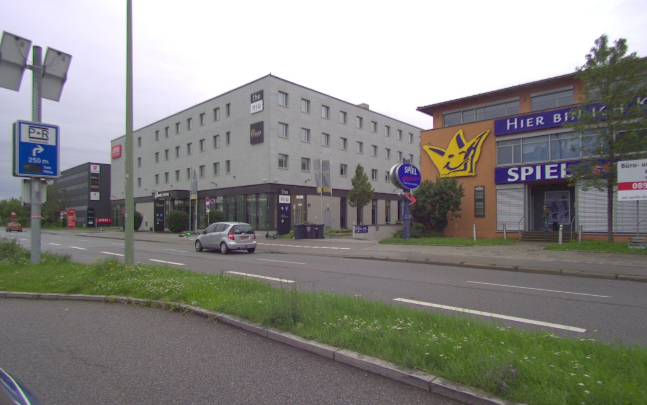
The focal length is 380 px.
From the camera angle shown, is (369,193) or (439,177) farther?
(369,193)

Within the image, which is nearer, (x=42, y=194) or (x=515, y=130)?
(x=515, y=130)

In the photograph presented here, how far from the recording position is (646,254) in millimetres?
13213

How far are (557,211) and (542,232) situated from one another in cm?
285

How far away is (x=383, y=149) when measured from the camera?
51812 mm

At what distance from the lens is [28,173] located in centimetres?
1037

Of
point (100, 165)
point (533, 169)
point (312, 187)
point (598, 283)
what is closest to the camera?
point (598, 283)

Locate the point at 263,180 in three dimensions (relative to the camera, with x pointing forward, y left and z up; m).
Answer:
(37.14, 5.96, 2.08)

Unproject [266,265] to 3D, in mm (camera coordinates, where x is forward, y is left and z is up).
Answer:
(12907, 1950, -2129)

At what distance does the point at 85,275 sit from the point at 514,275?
10.8m

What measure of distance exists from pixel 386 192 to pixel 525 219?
2860 centimetres

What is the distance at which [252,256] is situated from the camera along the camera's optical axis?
17.3 metres

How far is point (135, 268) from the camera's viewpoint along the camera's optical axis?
8.40 metres

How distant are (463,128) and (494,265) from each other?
54.4 feet

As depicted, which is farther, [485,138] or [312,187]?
[312,187]

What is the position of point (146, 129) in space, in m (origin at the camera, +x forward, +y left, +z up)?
(57.15, 26.84, 10.79)

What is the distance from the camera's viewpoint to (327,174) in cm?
3400

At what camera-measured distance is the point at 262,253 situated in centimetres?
1888

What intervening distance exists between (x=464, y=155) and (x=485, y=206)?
12.3ft

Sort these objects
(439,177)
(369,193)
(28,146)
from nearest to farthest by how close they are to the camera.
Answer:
(28,146), (439,177), (369,193)

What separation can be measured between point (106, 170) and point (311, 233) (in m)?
64.4

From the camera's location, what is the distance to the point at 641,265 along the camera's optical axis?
11.5m

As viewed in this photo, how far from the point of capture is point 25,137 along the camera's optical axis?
34.0ft
